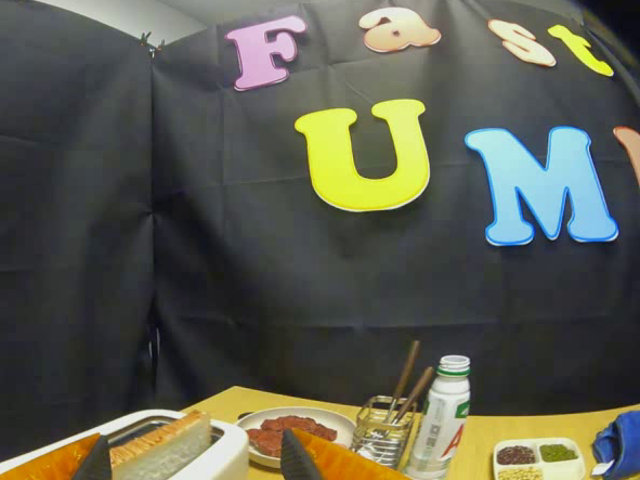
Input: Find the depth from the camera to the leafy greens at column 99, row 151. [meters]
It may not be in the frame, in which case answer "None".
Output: None
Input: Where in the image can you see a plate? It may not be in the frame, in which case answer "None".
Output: column 270, row 439
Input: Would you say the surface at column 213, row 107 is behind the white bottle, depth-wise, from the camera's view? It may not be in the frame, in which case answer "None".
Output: yes
